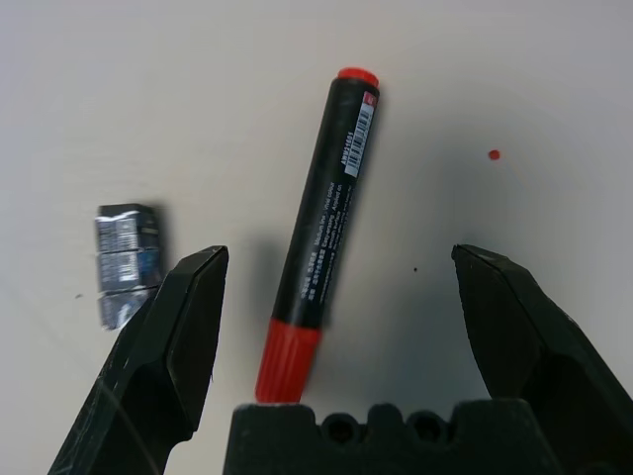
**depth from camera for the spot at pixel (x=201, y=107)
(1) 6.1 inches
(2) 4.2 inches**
1

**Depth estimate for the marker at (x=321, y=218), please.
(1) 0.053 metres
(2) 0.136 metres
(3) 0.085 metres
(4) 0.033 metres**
2

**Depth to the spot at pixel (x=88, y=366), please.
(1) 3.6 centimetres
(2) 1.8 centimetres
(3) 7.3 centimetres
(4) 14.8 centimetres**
4

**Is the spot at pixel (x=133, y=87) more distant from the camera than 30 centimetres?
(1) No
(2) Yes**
1

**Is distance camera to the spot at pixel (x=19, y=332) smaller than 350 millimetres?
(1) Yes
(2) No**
1

